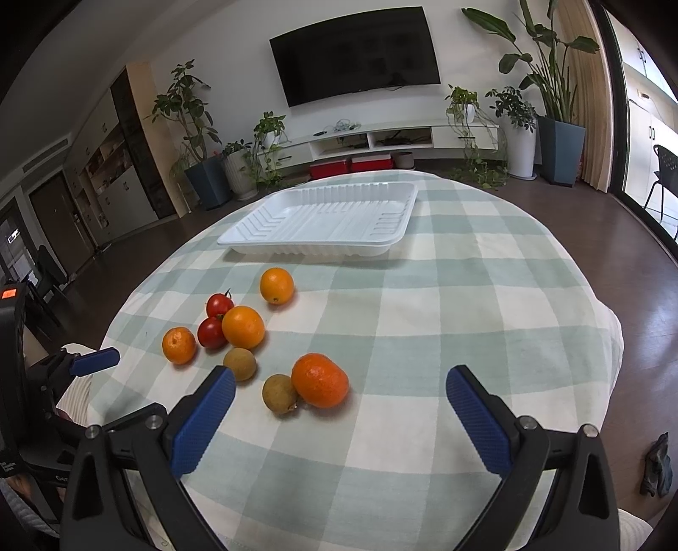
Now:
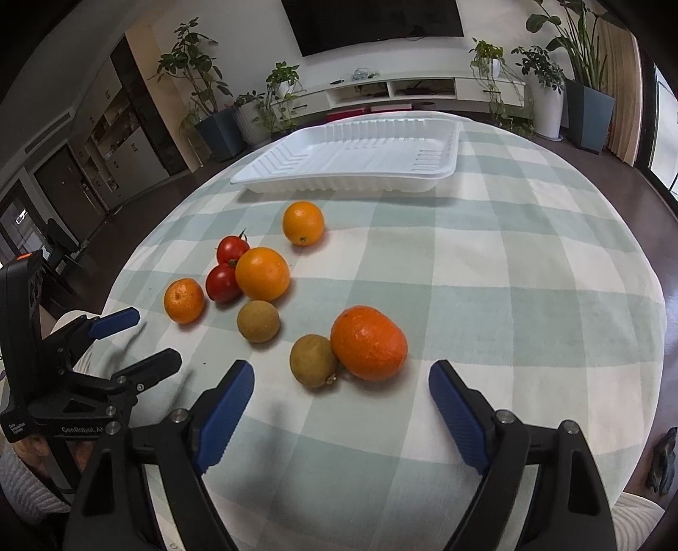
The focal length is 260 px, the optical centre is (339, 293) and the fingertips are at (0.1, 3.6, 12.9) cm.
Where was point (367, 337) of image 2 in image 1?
[314, 375]
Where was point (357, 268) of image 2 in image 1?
[317, 324]
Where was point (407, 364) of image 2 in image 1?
[351, 397]
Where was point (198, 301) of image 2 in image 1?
[191, 346]
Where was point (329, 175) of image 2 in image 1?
[299, 243]
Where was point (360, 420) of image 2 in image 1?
[314, 438]
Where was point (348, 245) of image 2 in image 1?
[311, 305]
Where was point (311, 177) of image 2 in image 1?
[284, 244]
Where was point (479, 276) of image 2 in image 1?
[414, 328]
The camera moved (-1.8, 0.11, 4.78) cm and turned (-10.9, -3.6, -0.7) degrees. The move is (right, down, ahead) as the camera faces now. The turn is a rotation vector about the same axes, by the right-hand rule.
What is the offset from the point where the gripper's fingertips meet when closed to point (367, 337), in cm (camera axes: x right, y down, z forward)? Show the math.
Same point in image 1: (314, 375)
Lens distortion: small
Without the rotation = (314, 375) rotated by (10.9, 3.6, 0.7) degrees = (330, 323)
Shift in x = 330 - 367 = -37 px
Pixels from centre = 330 - 339 = -9 px
Depth = (focal length * move right - pixels from centre * move ahead) / shift = (260 * (-1.8) - (-9) * 4.78) / (-37) = (-468 - (-43.02)) / (-37) = -424.98 / (-37) = 11.5 cm
Right of the camera = (x - centre x) * depth / focal length = (367 - 339) * 11.5 / 260 = 1.2 cm
Down from the camera = (y - centre y) * depth / focal length = (337 - 293) * 11.5 / 260 = 1.9 cm
Offset = (right, down, depth) - fingertips = (1.2, 1.9, 11.5) - (0.1, 3.6, 12.9) = (1.1, -1.7, -1.4) cm
If I closed now, would that point be between the fingertips? no
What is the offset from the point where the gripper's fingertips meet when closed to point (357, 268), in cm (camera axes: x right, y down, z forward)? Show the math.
Same point in image 1: (317, 324)
Lens distortion: small
Without the rotation = (317, 324) rotated by (10.9, 3.6, 0.7) degrees = (333, 274)
Shift in x = 333 - 357 = -24 px
Pixels from centre = 333 - 339 = -6 px
Depth = (focal length * move right - pixels from centre * move ahead) / shift = (260 * (-1.8) - (-6) * 4.78) / (-24) = (-468 - (-28.68)) / (-24) = -439.32 / (-24) = 18.3 cm
Right of the camera = (x - centre x) * depth / focal length = (357 - 339) * 18.3 / 260 = 1.3 cm
Down from the camera = (y - centre y) * depth / focal length = (268 - 293) * 18.3 / 260 = -1.8 cm
Offset = (right, down, depth) - fingertips = (1.3, -1.8, 18.3) - (0.1, 3.6, 12.9) = (1.2, -5.4, 5.4) cm
If I closed now, would that point be between the fingertips? no
